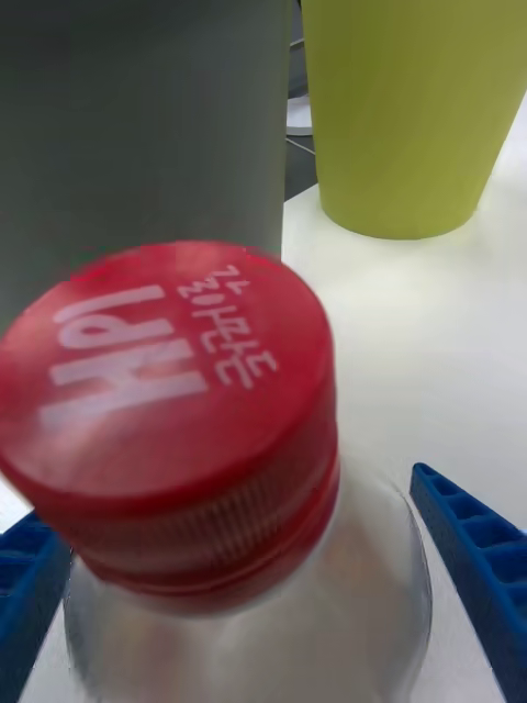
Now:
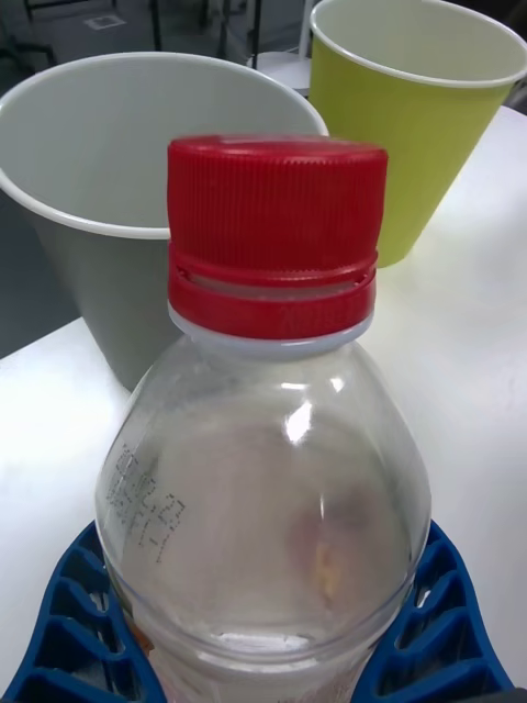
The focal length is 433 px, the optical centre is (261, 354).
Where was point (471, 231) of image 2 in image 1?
out of view
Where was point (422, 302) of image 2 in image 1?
[509, 267]
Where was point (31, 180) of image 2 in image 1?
out of view
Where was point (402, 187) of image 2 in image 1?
[453, 94]
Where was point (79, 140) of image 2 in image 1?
out of view
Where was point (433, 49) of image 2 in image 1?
out of view
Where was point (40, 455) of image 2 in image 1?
out of view
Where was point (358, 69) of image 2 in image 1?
out of view
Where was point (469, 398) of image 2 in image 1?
out of view
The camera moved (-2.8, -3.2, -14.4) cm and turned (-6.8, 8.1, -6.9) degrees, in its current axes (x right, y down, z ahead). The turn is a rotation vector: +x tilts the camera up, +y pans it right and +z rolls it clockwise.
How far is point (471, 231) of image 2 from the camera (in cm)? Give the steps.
Same point in image 1: out of view, so can't triangulate
Depth ≈ 61.7 cm
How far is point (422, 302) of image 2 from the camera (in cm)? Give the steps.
Same point in image 1: (509, 267)
Lens distortion: small
Corrected for the turn = (509, 267) rotated by (6.8, -8.1, 6.9) degrees = (450, 246)
Disparity in y = 246 − 302 = -56 px
Pixels from centre = 246 − 354 = -108 px
Depth = (focal length × move down − pixels from centre × move ahead) / disparity = (433 × (-3.2) − (-108) × (-14.4)) / (-56) = (-1385.6 − 1555.2) / (-56) = -2940.8 / (-56) = 52.5 cm
